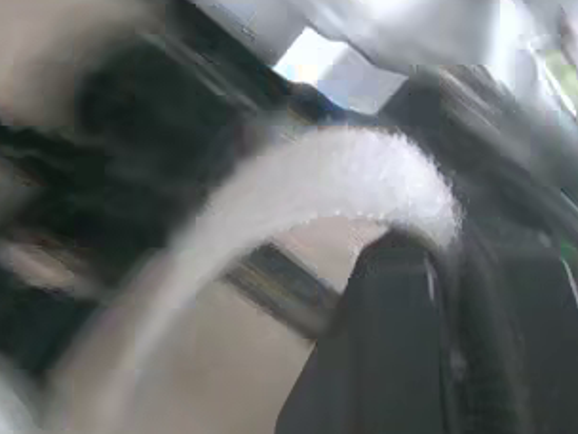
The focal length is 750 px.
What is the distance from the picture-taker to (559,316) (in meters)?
0.064

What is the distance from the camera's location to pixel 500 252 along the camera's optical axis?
74mm

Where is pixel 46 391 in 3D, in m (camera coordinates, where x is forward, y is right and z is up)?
(0.167, -0.052, -0.037)

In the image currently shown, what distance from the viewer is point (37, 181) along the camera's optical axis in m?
0.167

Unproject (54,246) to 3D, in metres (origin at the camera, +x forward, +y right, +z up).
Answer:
(0.170, -0.051, -0.006)

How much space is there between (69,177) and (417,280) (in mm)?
113

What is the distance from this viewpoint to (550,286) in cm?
6.7

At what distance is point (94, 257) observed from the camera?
0.172 meters

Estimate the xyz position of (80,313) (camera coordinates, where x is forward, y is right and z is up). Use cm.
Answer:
(17.2, -4.6, -2.1)

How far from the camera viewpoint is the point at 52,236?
0.555 feet

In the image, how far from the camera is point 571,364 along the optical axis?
61 millimetres

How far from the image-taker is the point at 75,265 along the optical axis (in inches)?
6.76

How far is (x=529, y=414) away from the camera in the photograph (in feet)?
0.192
